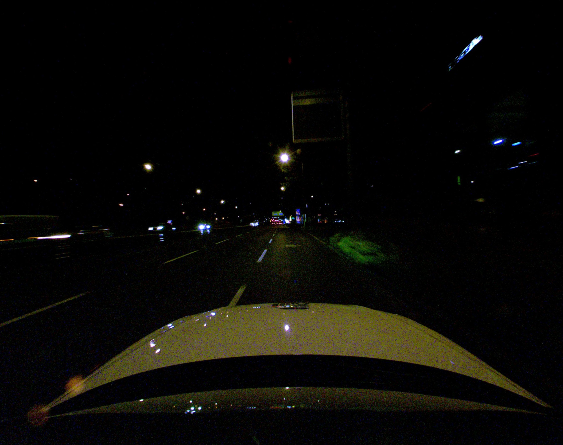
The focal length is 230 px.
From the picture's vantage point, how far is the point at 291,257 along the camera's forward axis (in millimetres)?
8786

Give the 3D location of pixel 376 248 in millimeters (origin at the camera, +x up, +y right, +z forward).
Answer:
(-793, 2904, 6892)

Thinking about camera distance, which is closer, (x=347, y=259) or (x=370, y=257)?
(x=370, y=257)

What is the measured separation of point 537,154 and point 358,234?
436 inches

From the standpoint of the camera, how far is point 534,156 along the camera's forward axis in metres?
11.8

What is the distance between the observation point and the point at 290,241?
14.7m

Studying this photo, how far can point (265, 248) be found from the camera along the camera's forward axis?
1120 centimetres

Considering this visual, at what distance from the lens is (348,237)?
29.3 ft

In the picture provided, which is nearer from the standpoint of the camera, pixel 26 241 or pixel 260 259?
pixel 260 259

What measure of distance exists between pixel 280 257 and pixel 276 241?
5.87 meters

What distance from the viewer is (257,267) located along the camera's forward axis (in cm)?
709

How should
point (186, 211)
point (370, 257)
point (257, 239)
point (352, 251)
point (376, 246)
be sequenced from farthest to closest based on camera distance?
point (186, 211) > point (257, 239) > point (352, 251) > point (376, 246) > point (370, 257)

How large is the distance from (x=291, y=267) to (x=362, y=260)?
2092 mm

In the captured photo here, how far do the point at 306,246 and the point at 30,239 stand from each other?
2441cm

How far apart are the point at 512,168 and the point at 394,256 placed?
13.7 m

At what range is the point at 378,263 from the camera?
18.9 feet

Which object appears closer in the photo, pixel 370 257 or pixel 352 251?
pixel 370 257

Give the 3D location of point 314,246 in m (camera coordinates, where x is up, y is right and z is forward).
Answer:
(-1.25, 1.73, 11.90)

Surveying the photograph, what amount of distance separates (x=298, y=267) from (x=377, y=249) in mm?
2576

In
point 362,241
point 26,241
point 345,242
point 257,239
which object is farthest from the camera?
point 26,241

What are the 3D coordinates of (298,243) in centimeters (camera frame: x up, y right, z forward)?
(-120, 99, 1355)

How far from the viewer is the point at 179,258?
8776 millimetres

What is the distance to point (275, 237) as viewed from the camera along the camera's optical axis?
18212 mm
